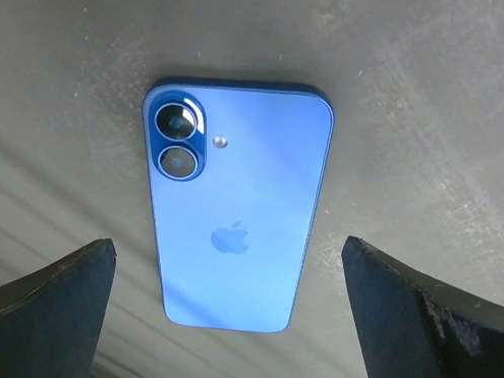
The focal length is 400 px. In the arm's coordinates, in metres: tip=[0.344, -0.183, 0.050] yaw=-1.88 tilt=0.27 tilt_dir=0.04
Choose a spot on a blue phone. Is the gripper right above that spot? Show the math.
Blue phone: at (237, 149)
Where the gripper would land: (233, 205)
Gap right in the picture ≈ 0.002 m
Gap up in the picture ≈ 0.028 m
Picture right, in the arm's axes = (cos(yaw), sin(yaw)) = (cos(-1.88), sin(-1.88)) = (-0.304, -0.953)
Picture up, in the arm's axes = (-sin(yaw), cos(yaw)) = (0.953, -0.304)
Move = gap right × picture right + gap up × picture up = 0.002 × (-0.304, -0.953) + 0.028 × (0.953, -0.304) = (0.026, -0.010) m
New position = tip + move = (0.344, -0.183) + (0.026, -0.010) = (0.370, -0.193) m
Length of the move = √(0.026² + (-0.010)²) = 0.028 m
Lined up (within 0.02 m)? 0.028 ≥ 0.02, so no
